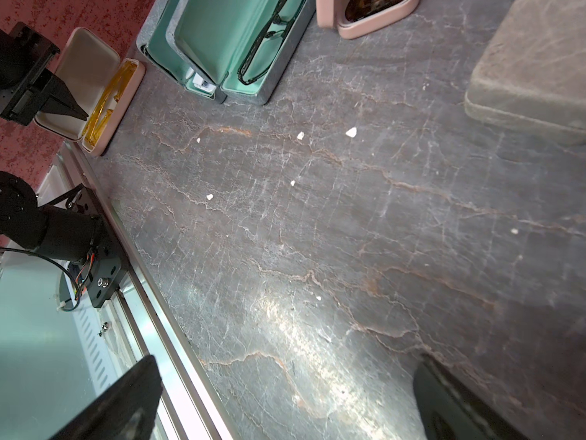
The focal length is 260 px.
**Question:** Would lining up on the pink case located at (325, 16) mean heading right? Yes or no?
**Answer:** yes

**Question:** I want to know the distance between the gripper fingertips and the teal case located at (201, 37). [cm]
**Answer:** 29.4 centimeters

**Question:** Determine the axial distance between the fingertips and the pink case located at (325, 16). [cm]
**Answer:** 20.5 centimeters

